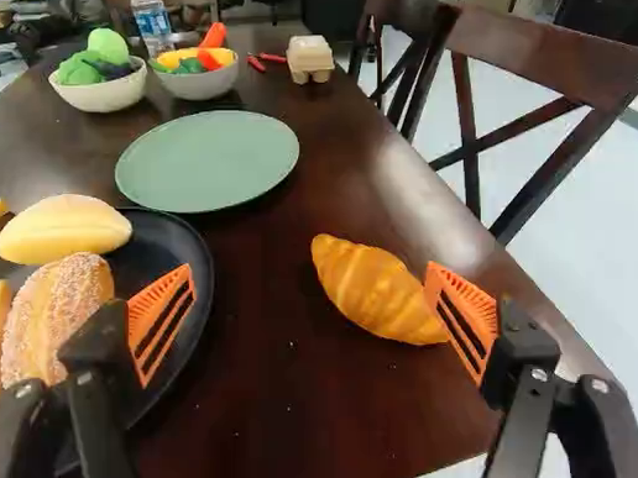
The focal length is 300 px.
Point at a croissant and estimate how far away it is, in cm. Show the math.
Pixel: (365, 280)
Edges: (319, 234), (428, 344)
Span in pixels = √((428 - 319)² + (344 - 234)²) = 155 px
Actual span ≈ 13.2 cm
Distance from the camera = focal length · actual span / span in pixels = 300 · 13.2 / 155 = 25.5 cm
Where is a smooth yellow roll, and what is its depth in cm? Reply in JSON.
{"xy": [59, 226], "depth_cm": 25.7}
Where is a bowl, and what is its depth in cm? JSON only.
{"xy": [115, 95], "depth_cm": 47.8}
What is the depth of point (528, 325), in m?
0.12
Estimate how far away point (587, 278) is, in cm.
108.7
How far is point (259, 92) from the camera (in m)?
0.60
